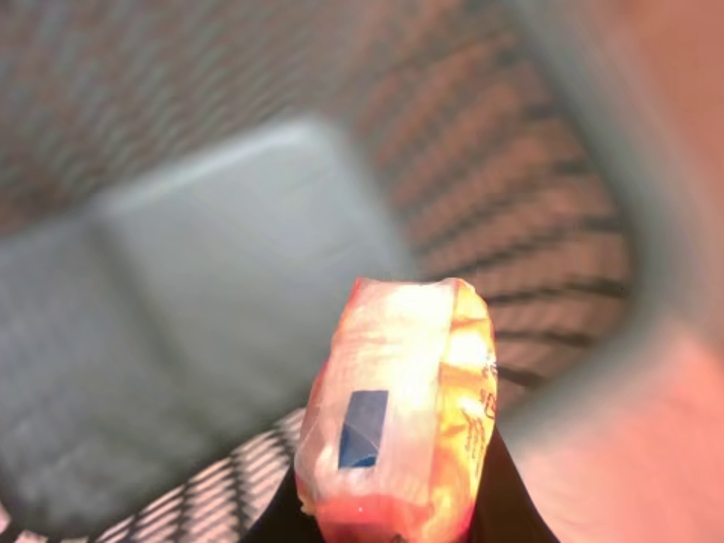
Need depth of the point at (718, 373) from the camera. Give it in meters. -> approximately 0.553 meters
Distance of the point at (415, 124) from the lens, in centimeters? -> approximately 38.6 centimeters
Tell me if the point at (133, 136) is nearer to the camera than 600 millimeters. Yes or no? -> yes
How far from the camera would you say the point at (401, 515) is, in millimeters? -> approximately 61 millimeters
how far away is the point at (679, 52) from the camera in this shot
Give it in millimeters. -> approximately 514 millimeters
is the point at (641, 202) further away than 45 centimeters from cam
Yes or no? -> no
